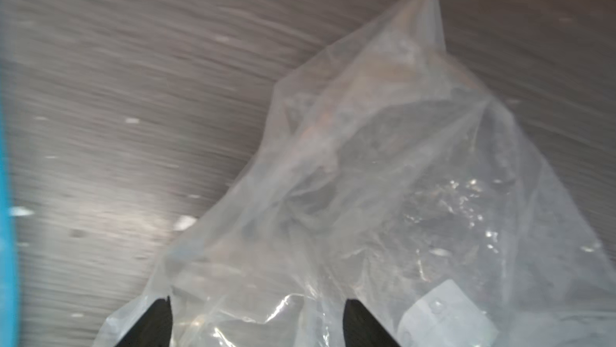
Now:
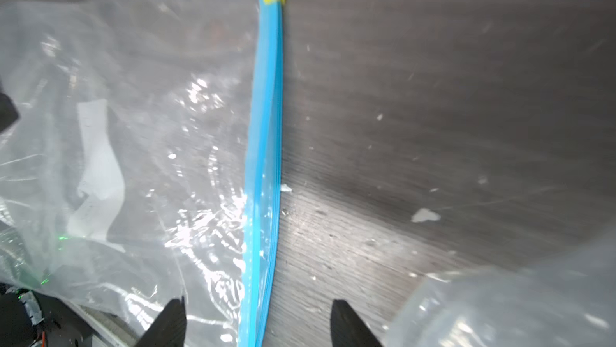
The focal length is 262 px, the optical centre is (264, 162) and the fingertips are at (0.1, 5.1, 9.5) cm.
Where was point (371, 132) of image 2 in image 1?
[126, 138]
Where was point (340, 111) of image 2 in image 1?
[85, 111]
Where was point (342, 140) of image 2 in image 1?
[92, 146]
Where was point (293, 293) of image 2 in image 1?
[50, 341]
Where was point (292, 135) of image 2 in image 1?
[20, 141]
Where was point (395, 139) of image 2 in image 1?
[153, 145]
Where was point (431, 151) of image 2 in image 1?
[189, 157]
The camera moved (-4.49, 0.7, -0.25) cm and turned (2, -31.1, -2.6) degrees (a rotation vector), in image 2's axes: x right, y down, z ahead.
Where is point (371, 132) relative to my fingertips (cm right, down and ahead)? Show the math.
In image 1: (126, 138)
Lens distortion: small
Corrected for the turn = (126, 138) rotated by (-2, 31.1, 2.6) degrees = (280, 147)
Shift in x = 280 - 371 = -91 px
Pixels from centre = 280 - 264 = 16 px
Depth = (focal length * move right - pixels from centre * move ahead) / shift = (262 * (-4.49) - 16 * (-0.25)) / (-91) = (-1176.38 - (-4)) / (-91) = -1172.38 / (-91) = 12.9 cm
Right of the camera = (x - centre x) * depth / focal length = (371 - 264) * 12.9 / 262 = 5.3 cm
Down from the camera = (y - centre y) * depth / focal length = (132 - 162) * 12.9 / 262 = -1.5 cm
Offset = (right, down, depth) - fingertips = (5.3, -1.5, 12.9) - (0.1, 5.1, 9.5) = (5.2, -6.6, 3.4) cm
Between the fingers? no
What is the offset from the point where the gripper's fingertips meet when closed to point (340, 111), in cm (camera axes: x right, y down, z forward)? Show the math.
In image 1: (85, 111)
Lens distortion: small
Corrected for the turn = (85, 111) rotated by (-2, 31.1, 2.6) degrees = (251, 125)
Shift in x = 251 - 340 = -89 px
Pixels from centre = 251 - 264 = -13 px
Depth = (focal length * move right - pixels from centre * move ahead) / shift = (262 * (-4.49) - (-13) * (-0.25)) / (-89) = (-1176.38 - 3.25) / (-89) = -1179.63 / (-89) = 13.3 cm
Right of the camera ~ 3.9 cm
Down from the camera ~ -2.4 cm
Offset = (right, down, depth) - fingertips = (3.9, -2.4, 13.3) - (0.1, 5.1, 9.5) = (3.8, -7.5, 3.8) cm
Between the fingers? no
